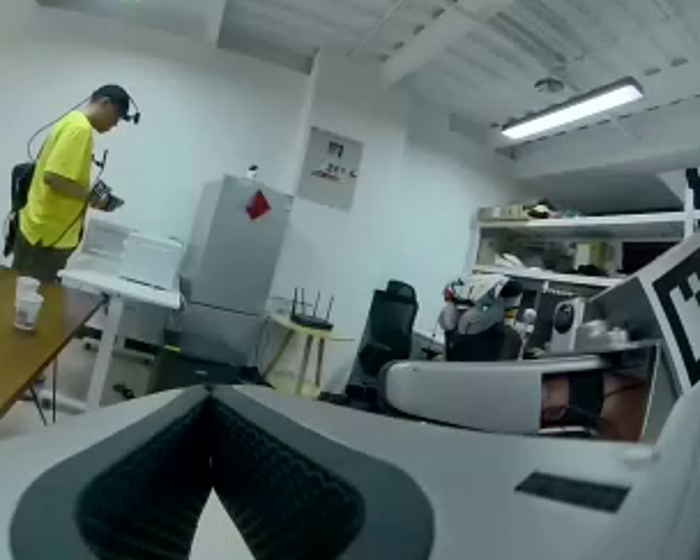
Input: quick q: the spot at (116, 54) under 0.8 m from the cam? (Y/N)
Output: N
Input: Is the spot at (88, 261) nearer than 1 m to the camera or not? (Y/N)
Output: N
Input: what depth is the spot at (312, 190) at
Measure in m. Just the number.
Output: 2.81
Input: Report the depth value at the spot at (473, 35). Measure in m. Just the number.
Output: 2.34
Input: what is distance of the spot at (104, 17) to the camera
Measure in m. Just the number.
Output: 1.92
